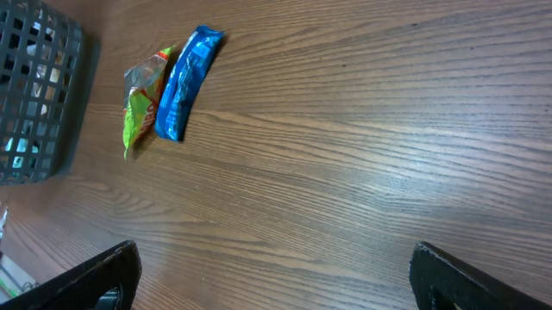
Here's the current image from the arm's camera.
Prompt: Which one's further back, the grey basket at pixel (45, 76) or the shiny blue packet at pixel (192, 65)? Answer in a sentence.
Response: It would be the grey basket.

Prompt: With the gripper opened to 0.067 m, will the shiny blue packet at pixel (192, 65) fit between the fingers?
Response: Yes

Prompt: Can you estimate how long the shiny blue packet at pixel (192, 65) is? Answer in a sentence.
Response: It comes to about 0.19 m.

